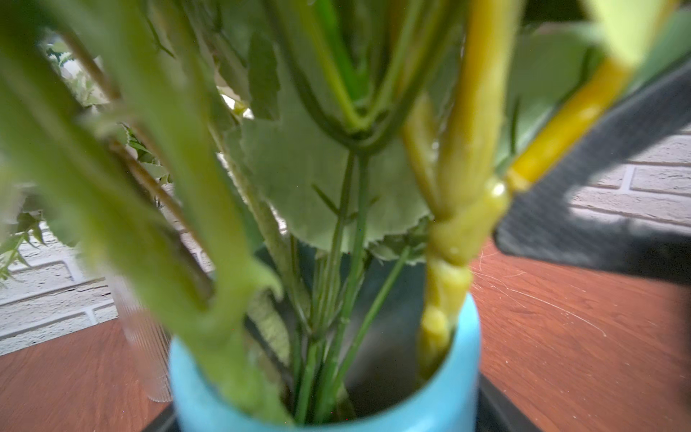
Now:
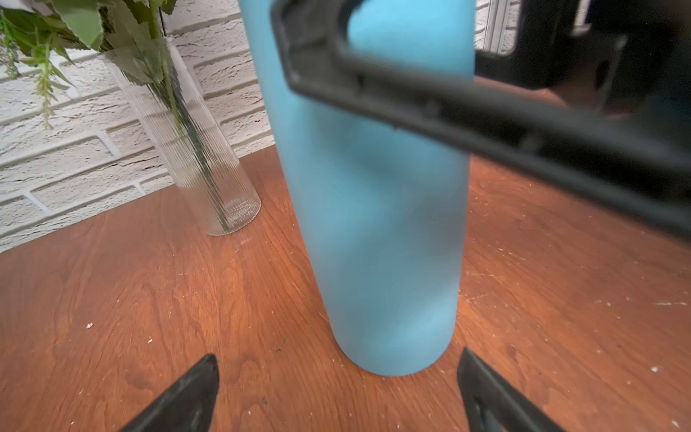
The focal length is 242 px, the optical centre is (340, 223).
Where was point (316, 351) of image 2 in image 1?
out of view
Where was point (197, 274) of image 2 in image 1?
out of view
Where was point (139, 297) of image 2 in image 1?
out of view
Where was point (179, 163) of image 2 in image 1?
[136, 319]
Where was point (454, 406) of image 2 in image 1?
out of view
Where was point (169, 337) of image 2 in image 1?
out of view
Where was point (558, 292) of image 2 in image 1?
out of view
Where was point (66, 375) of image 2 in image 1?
out of view
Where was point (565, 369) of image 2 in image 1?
out of view
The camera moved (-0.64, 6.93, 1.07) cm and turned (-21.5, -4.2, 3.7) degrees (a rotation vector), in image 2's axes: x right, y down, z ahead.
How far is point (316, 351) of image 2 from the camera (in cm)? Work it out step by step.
Same point in image 1: out of view, so can't triangulate
Estimated depth ≈ 19.9 cm
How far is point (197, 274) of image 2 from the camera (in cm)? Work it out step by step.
Same point in image 1: out of view, so can't triangulate
Estimated depth ≈ 28.8 cm
